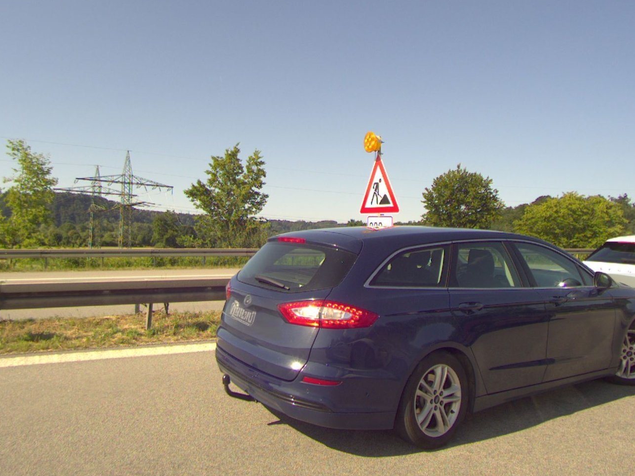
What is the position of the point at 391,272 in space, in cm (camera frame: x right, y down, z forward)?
(57, 25, 391)

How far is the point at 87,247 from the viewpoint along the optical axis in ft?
58.1

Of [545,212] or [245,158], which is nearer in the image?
[245,158]

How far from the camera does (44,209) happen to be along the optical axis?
21.8m

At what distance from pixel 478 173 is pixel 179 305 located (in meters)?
34.0

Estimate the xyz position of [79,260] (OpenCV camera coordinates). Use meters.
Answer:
(-10.39, 0.96, 20.36)

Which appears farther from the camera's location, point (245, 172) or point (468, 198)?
point (468, 198)

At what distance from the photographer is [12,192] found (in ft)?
65.7

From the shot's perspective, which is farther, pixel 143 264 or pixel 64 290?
pixel 143 264

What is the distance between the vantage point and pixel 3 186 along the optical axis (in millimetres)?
19817

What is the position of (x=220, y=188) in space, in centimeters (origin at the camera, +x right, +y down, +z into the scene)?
(-549, -265, 2699)

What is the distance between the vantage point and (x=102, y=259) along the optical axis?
2077cm

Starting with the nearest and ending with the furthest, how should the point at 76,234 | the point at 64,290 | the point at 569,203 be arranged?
1. the point at 64,290
2. the point at 76,234
3. the point at 569,203

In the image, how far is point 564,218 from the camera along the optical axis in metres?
43.1

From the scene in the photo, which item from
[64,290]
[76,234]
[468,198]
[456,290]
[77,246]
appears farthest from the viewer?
[468,198]

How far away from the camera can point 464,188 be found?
41.3m

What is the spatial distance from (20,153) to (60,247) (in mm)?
6738

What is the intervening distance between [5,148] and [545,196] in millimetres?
41803

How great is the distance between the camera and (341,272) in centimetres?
326

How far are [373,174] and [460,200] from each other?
32568 millimetres

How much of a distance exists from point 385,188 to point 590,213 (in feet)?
137

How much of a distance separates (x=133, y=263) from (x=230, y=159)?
10978mm

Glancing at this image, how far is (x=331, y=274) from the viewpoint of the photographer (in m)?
3.22
